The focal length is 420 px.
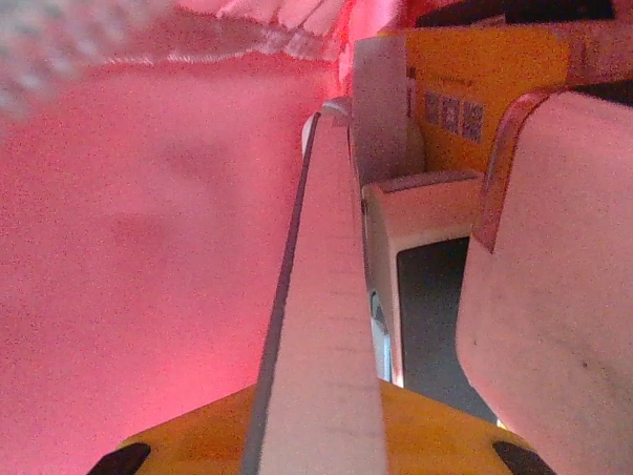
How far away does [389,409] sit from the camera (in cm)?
7.3

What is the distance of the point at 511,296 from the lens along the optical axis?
93mm

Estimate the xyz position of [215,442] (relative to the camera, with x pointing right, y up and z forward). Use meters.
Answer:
(-0.017, -0.034, 0.068)

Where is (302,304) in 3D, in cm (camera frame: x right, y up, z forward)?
(-0.2, -1.1, 6.8)

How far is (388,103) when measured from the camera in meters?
0.157

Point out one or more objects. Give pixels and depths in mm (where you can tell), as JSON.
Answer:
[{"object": "yellow printed card box", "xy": [500, 84]}, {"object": "thin flat white slab", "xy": [321, 305]}, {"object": "pale rounded panel", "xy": [563, 326], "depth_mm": 81}]

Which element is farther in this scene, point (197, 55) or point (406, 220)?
point (197, 55)

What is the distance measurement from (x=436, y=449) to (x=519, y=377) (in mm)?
39

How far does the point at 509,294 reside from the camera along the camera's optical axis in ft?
0.306

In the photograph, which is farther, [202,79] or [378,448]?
[202,79]

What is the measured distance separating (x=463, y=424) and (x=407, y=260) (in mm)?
61

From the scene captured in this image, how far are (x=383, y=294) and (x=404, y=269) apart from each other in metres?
0.015

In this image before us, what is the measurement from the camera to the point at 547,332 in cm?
8.4

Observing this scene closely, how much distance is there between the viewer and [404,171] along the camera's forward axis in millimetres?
162

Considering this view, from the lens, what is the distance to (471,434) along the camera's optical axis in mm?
64

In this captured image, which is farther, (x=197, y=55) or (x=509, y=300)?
(x=197, y=55)

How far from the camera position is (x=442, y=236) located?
122 millimetres
